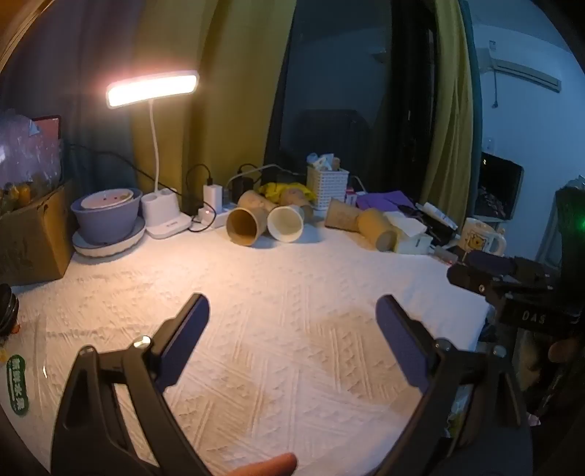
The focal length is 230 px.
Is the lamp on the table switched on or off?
The lamp is switched on.
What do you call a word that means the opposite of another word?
An antonym
Need the closer of the surface at 270,277 and the point at 286,223 to the camera. Format: JSON
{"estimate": "surface at 270,277"}
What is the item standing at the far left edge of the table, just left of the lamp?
A purple-blue pot on a saucer
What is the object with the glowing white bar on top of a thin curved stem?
It is a desk lamp.
